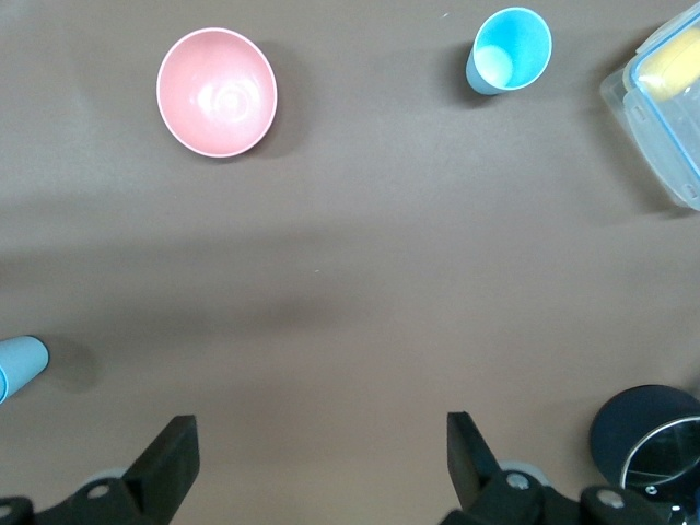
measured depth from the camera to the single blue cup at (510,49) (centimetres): 47.5
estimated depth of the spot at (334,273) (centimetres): 55.0
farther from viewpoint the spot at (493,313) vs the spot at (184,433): spot at (493,313)
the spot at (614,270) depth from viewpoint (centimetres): 53.2
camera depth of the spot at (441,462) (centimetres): 60.0
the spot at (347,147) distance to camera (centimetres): 51.7
